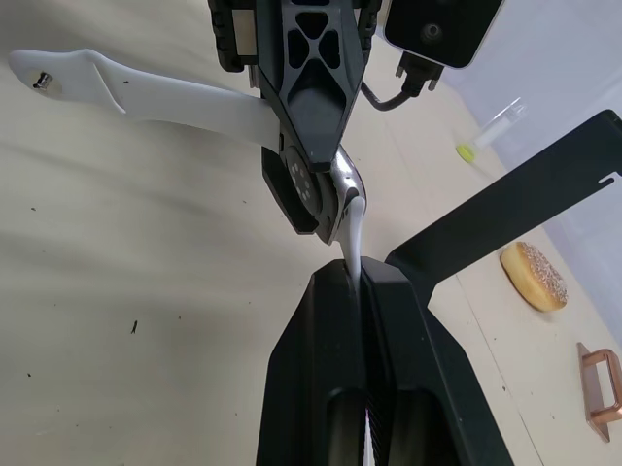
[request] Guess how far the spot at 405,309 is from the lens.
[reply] Approximately 70 millimeters.
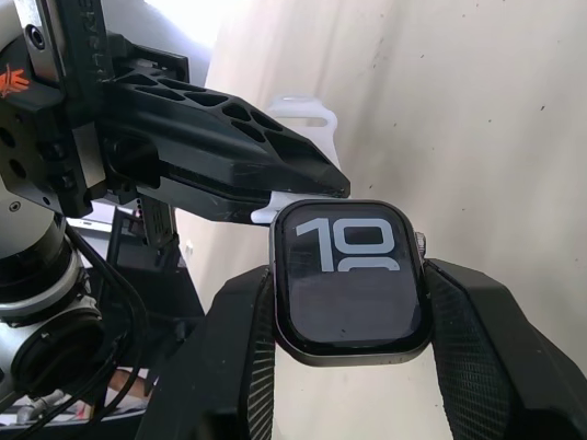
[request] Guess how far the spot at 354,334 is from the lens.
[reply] Approximately 87 millimeters.
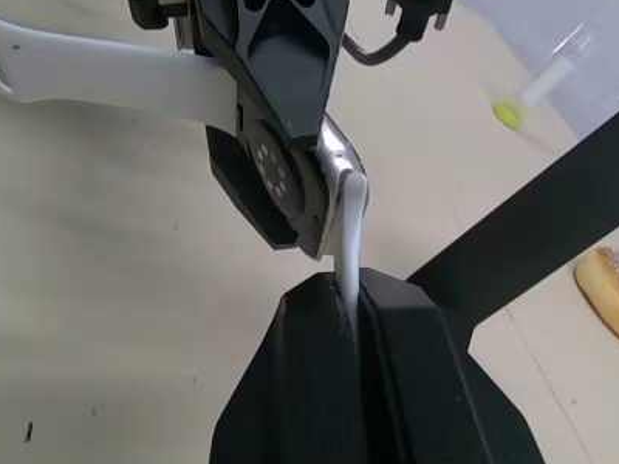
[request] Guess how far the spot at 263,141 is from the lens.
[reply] Approximately 119 millimeters.
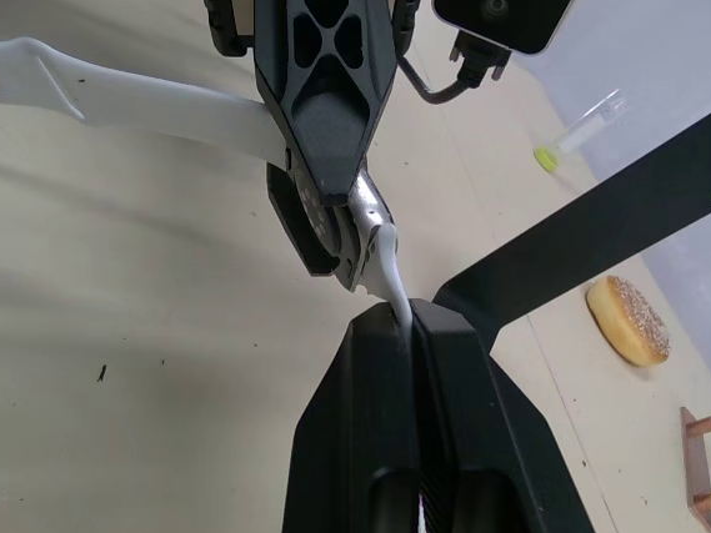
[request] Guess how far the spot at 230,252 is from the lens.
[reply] Approximately 218 millimeters.
